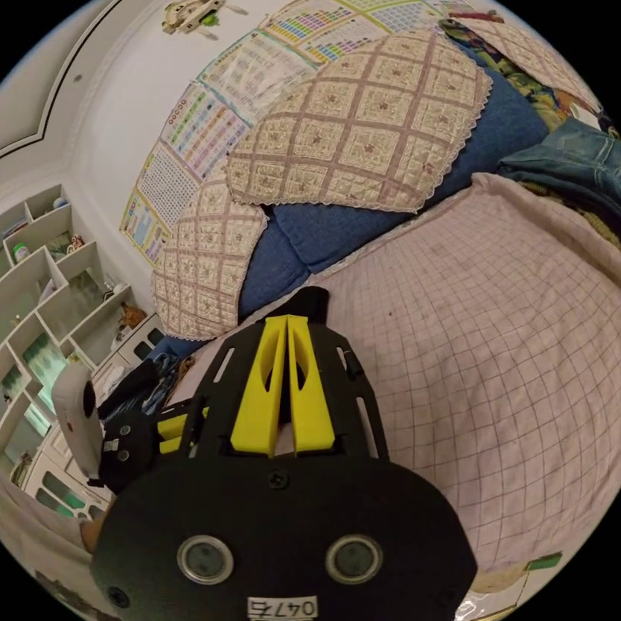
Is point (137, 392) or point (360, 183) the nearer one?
point (360, 183)

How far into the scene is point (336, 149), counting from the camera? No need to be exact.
536 mm

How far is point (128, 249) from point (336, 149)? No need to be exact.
2111 mm

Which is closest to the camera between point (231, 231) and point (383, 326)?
point (383, 326)

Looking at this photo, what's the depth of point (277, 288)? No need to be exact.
816 mm

